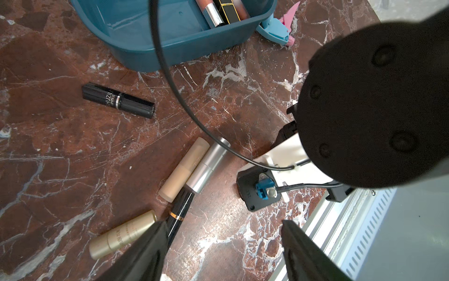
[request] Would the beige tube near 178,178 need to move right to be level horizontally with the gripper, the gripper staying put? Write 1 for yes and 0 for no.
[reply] 1
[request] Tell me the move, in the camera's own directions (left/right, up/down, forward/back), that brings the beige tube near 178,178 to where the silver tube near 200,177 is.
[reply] 26 mm right / 0 mm up / 5 mm forward
